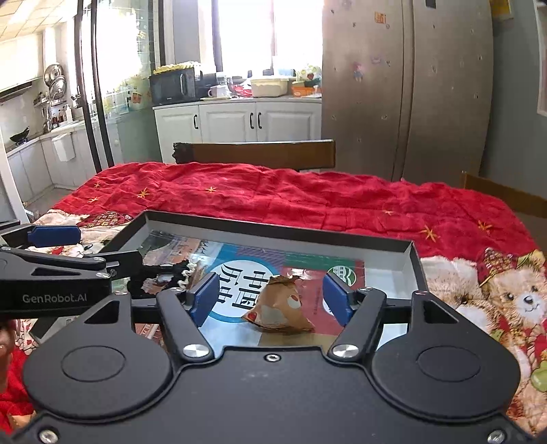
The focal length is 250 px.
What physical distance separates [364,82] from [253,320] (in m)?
1.176

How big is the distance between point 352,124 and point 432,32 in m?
0.657

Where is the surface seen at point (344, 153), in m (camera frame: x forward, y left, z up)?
(1.224, -0.366, 0.310)

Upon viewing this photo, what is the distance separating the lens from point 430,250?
26.2cm

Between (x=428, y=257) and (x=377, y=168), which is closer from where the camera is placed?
(x=428, y=257)

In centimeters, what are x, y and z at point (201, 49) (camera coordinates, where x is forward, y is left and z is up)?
(179.0, 59.9, 142.4)

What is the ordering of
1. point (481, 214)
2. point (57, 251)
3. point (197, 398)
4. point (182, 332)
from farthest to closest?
point (481, 214) > point (57, 251) > point (182, 332) > point (197, 398)

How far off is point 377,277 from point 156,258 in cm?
24.0

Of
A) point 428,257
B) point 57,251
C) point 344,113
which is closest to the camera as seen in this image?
point 428,257

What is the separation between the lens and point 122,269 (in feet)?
0.523

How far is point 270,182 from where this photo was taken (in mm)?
429

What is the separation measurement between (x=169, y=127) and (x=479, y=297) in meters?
2.103

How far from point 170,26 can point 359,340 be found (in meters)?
2.563

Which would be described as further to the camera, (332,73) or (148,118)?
(148,118)

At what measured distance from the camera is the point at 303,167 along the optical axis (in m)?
0.647

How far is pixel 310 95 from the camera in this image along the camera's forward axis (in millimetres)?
1564

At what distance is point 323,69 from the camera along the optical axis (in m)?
1.044

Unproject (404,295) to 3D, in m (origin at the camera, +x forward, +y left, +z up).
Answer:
(0.212, -0.127, -0.078)

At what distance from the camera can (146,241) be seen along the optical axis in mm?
291

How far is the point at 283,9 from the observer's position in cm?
153.2

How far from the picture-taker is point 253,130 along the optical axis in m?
1.665

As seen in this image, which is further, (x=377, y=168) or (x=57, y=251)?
(x=377, y=168)
